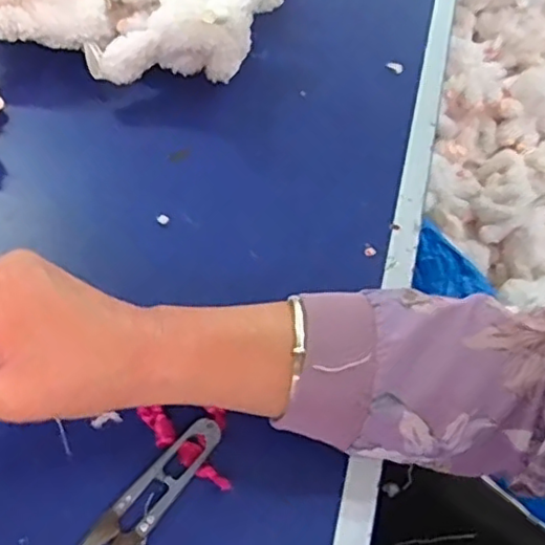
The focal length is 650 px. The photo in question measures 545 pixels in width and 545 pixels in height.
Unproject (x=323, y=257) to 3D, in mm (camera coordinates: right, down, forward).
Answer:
(34, -11, 453)

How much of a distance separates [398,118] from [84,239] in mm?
274

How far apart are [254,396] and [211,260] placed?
12.5 centimetres

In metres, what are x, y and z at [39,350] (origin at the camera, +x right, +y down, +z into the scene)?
(-0.106, 0.036, 0.288)

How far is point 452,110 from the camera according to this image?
1074 mm

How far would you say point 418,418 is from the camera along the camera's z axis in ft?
1.148

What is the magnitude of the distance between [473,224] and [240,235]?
63.1 centimetres

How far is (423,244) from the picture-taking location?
2.549 feet

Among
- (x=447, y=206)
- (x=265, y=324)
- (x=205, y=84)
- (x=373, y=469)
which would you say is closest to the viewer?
(x=265, y=324)

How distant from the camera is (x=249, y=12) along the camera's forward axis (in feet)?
1.637

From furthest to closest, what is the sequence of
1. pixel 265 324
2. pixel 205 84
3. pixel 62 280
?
pixel 205 84 > pixel 265 324 > pixel 62 280

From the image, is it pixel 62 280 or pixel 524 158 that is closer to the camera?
pixel 62 280

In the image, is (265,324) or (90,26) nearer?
(265,324)

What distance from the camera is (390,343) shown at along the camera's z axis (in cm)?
34.9

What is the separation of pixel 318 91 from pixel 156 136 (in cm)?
14.7

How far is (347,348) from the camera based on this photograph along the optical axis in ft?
1.132

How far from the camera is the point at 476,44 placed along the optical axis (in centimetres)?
107.5

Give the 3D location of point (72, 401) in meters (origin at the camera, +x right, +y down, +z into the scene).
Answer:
(-0.094, 0.061, 0.299)

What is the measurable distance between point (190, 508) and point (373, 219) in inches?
9.33

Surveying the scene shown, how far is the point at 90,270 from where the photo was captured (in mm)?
428

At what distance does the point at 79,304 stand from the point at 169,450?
112 mm

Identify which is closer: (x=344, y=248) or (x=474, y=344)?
(x=474, y=344)

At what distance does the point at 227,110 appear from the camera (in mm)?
518
